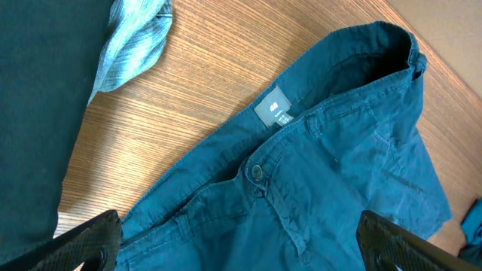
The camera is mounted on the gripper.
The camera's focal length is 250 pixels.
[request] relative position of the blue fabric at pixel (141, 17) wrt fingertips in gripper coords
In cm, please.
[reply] left by 7.2 cm, then up by 7.2 cm, then forward by 12.3 cm
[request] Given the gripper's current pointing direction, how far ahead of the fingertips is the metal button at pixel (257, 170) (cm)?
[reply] 13.5 cm
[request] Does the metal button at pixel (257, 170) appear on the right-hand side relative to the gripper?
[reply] yes
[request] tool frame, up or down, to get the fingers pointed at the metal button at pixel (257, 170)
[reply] down
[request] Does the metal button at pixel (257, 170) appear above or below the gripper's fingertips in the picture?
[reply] above
